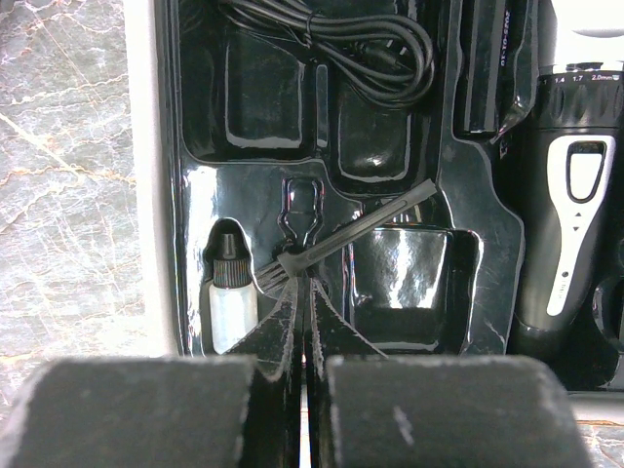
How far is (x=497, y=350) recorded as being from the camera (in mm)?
159

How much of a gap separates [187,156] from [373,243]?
0.082 metres

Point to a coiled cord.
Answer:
(341, 49)

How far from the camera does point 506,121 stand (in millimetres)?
145

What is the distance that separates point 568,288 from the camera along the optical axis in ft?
0.518

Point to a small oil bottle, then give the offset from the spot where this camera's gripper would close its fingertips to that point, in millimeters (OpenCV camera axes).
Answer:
[232, 303], offset (-31, 9, 13)

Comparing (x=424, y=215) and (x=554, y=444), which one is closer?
(x=554, y=444)

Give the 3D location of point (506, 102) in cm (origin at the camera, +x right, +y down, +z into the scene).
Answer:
(7.4, -5.0, 14.3)

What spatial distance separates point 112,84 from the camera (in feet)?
0.649

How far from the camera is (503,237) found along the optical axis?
15.1 cm

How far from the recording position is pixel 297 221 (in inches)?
6.03

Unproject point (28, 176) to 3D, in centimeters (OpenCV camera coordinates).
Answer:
(-15.7, -3.2, 21.0)

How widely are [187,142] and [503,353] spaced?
0.156 meters

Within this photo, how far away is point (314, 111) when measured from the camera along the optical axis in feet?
0.536

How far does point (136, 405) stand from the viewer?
0.032m

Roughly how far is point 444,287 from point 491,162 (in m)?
0.056

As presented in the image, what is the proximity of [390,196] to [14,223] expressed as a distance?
211mm

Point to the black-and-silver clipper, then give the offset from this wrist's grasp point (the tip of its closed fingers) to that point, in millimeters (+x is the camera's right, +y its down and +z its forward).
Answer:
(570, 223), offset (105, -25, 1)

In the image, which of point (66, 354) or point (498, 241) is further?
point (66, 354)

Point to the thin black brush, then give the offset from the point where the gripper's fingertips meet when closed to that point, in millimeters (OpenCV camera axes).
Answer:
[355, 234], offset (20, -21, 4)
